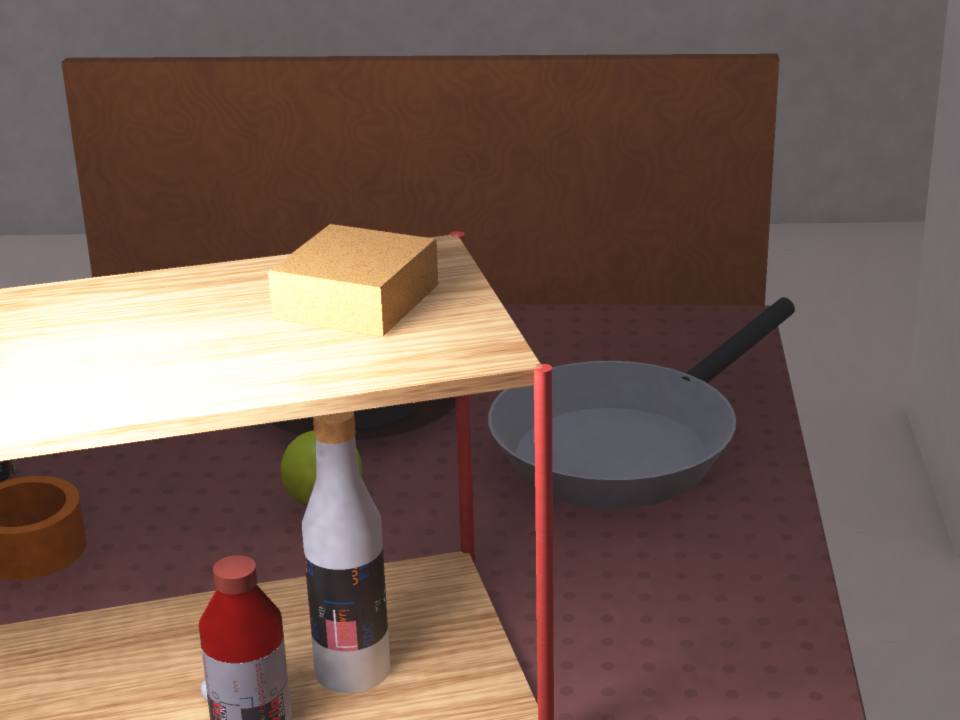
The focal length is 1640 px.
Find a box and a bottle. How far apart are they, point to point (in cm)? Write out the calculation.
Box: at (354, 279), depth ≈ 114.3 cm
Bottle: at (344, 565), depth ≈ 121.9 cm
Gap across the image ≈ 21.0 cm
Depth gap = 121.9 − 114.3 = 7.6 cm
Straight-line distance = √(gap across the image² + depth gap²) = √(21.0² + 7.6²) = 22.3 cm
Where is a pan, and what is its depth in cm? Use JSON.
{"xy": [629, 424], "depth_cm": 166.0}
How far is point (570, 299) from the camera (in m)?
2.127
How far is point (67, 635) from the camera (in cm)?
134.9
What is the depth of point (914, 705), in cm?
268.3
